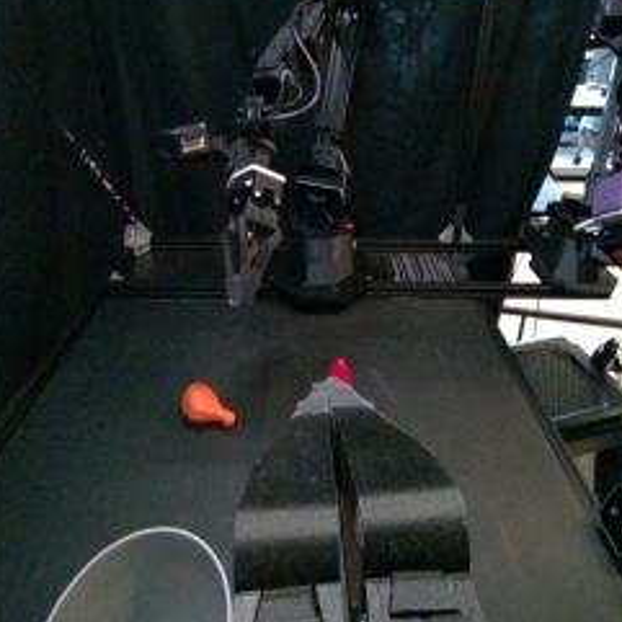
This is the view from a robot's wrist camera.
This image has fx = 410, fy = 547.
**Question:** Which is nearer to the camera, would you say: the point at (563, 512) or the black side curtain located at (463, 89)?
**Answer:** the point at (563, 512)

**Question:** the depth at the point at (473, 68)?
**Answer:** 92.5 centimeters

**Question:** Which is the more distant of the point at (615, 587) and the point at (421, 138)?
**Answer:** the point at (421, 138)

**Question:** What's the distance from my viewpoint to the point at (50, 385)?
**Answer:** 68.6 centimeters

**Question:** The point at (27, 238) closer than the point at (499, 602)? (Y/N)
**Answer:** N

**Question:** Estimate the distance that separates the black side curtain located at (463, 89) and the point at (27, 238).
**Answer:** 93.4 centimeters

